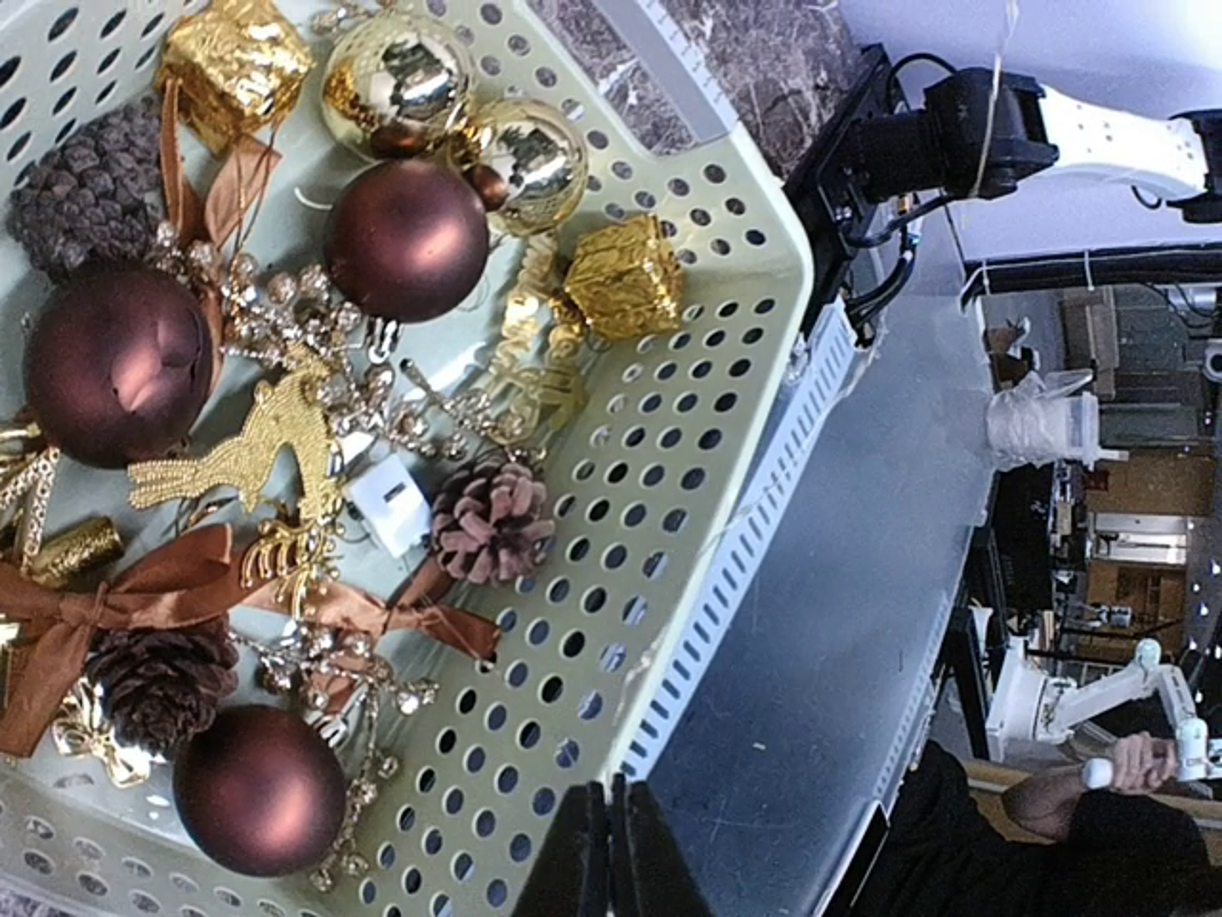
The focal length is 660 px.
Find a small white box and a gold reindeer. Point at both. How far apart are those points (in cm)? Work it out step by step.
Small white box: pixel (392, 507), depth ≈ 19.2 cm
Gold reindeer: pixel (249, 449), depth ≈ 16.2 cm
Gap in the image plane ≈ 3.7 cm
Depth gap = 19.2 - 16.2 = 3.0 cm
Distance = √(gap in the image plane² + depth gap²) = √(3.7² + 3.0²) = 4.8 cm
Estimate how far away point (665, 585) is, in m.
0.18
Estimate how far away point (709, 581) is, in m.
0.32
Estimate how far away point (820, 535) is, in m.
0.40
